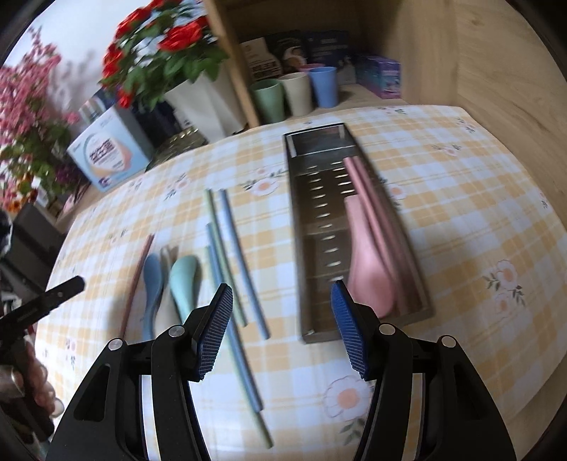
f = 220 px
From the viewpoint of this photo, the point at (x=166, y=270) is 0.24 m away.
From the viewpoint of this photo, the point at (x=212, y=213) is 0.30 m away.
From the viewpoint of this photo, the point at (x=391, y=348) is 0.06 m away.
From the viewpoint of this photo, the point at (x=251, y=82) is 0.46 m away.
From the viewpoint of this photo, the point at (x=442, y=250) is 0.18 m away.
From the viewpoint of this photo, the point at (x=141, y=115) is 0.52 m away.
